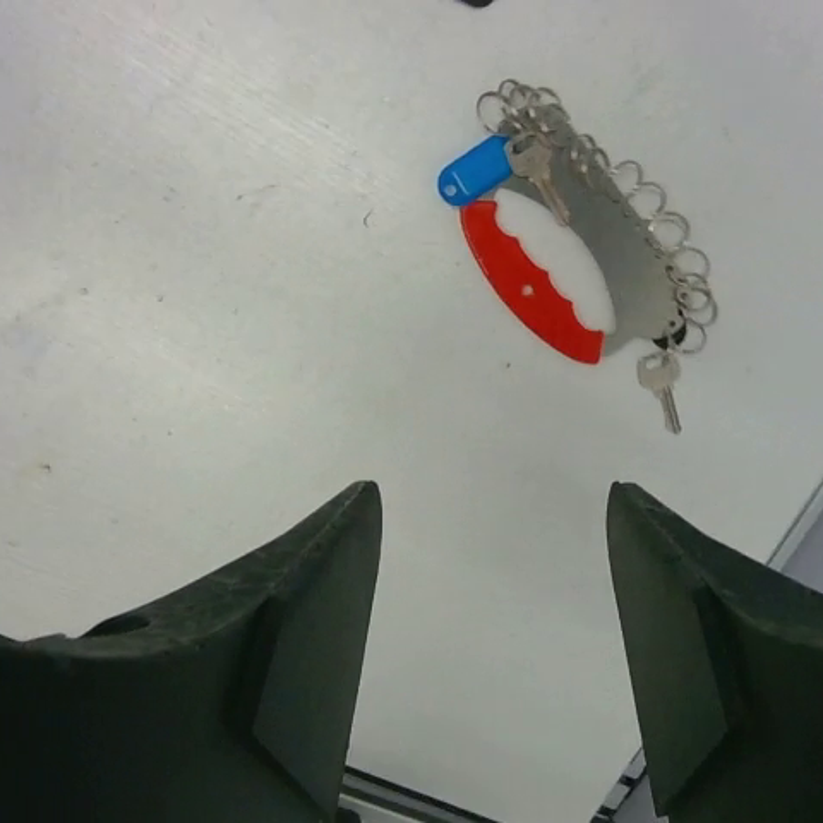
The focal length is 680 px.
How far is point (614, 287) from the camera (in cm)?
39.0
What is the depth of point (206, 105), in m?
0.338
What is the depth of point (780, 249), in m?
0.399
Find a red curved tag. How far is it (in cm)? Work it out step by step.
Location: (522, 283)
Edges: (463, 207), (591, 364)
Size in the image = sqrt((591 - 463)^2 + (364 - 207)^2) = 203 px
Real size ≈ 11.5 cm
Distance from the camera = focal length * real size / size in the image = 680 * 11.5 / 203 = 38.5 cm
